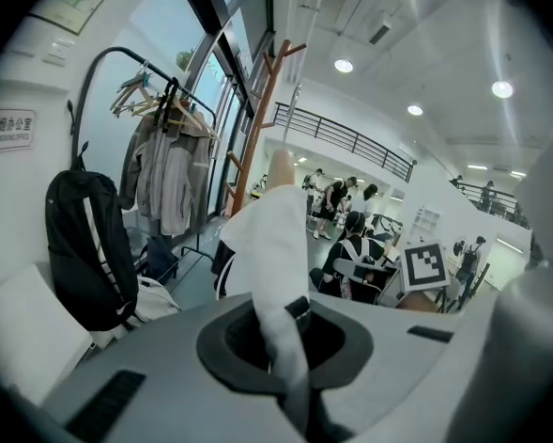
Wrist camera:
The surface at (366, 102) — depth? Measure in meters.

~3.67 m

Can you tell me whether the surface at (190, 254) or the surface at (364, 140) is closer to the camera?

the surface at (190, 254)

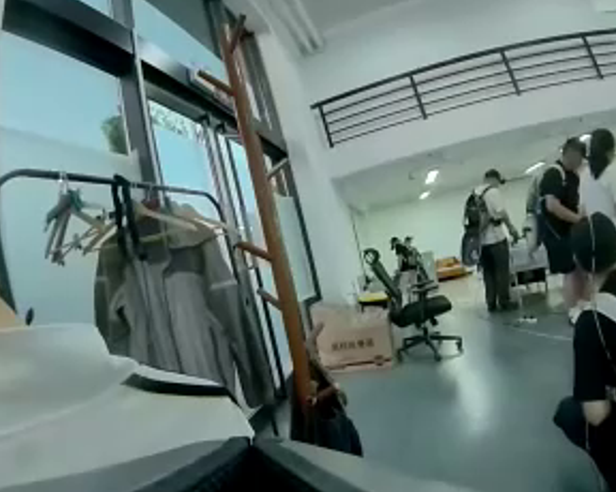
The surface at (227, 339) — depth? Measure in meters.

~1.07 m

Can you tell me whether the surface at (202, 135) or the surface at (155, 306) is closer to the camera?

the surface at (155, 306)

